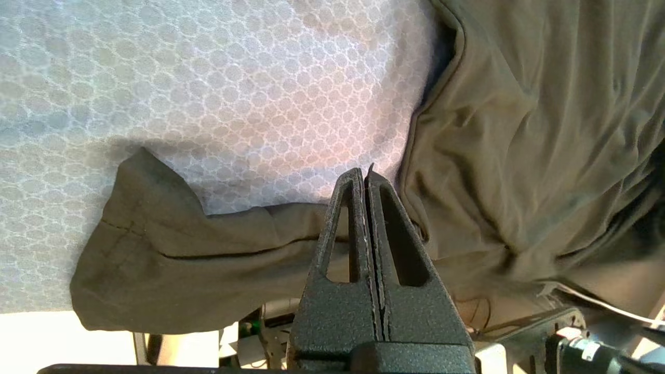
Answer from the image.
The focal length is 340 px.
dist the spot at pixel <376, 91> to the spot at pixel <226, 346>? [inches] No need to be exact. Looks like 27 in.
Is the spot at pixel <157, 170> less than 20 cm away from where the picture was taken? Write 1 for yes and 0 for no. 1
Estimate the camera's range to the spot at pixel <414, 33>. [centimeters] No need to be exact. Roughly 18 cm from the viewpoint.
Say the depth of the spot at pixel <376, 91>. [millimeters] I'd say 187 mm.
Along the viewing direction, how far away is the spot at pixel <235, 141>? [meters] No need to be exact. I'd say 0.16 m.
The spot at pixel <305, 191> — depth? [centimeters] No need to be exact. 19 cm, roughly.
